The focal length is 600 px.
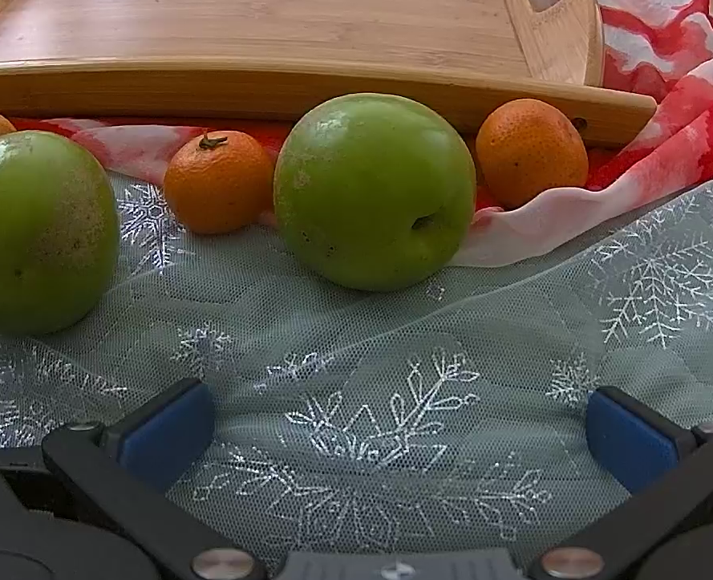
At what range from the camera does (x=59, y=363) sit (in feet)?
0.497

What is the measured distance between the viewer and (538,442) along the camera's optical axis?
141mm

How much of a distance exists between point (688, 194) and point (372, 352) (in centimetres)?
12.9

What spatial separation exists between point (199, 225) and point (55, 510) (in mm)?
114

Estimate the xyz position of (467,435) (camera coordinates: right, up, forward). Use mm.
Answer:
(27, -36, 142)

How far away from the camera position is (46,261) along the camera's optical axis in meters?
0.137

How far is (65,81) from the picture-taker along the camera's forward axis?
0.678 ft

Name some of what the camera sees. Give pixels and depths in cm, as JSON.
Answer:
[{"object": "green apple", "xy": [26, 231], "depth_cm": 13.4}, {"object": "small tangerine", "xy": [219, 180], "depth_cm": 17.4}]

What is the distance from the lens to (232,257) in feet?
0.587

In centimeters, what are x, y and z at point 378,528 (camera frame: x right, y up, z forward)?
(0.4, -5.4, 12.9)

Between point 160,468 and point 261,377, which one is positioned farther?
point 261,377

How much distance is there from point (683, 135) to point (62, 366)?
0.231 m

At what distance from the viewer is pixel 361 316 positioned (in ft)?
0.541

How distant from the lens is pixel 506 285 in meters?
0.168

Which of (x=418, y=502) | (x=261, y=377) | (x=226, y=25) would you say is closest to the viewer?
(x=418, y=502)

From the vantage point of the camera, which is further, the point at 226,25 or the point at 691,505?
the point at 226,25

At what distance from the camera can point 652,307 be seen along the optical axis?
165mm

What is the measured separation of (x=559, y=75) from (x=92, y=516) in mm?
230
